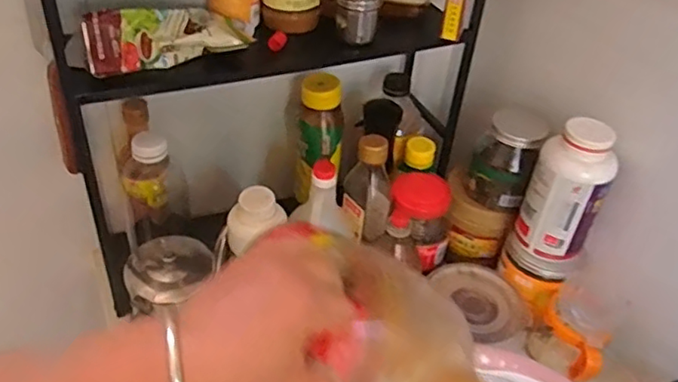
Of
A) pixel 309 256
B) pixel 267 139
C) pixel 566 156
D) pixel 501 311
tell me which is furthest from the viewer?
pixel 267 139

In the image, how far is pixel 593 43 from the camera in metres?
0.822

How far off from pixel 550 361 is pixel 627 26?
1.442ft

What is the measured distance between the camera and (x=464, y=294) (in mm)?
784

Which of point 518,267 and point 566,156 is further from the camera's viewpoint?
point 518,267

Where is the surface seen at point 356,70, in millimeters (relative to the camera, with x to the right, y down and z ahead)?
(25, -182, 900)

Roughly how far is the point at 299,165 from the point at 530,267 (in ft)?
1.171

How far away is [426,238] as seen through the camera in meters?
0.804

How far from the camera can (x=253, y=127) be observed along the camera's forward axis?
0.889 m

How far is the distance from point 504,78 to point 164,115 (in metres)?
0.488

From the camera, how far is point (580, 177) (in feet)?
2.279

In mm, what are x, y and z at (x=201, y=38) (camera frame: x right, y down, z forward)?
(-146, -161, 620)

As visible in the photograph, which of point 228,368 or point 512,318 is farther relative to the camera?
point 512,318

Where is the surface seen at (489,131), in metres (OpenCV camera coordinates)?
(0.196, -0.078, 0.797)

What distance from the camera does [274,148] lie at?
91.0 centimetres

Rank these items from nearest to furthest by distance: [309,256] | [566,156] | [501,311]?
[309,256]
[566,156]
[501,311]

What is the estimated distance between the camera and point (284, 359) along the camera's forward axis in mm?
318

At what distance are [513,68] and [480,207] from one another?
0.676 ft

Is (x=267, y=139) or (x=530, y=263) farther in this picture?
(x=267, y=139)

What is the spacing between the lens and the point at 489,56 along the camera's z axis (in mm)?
866

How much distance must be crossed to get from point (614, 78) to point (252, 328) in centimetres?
68.8

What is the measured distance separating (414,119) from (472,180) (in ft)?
0.420

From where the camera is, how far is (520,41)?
85.1 cm
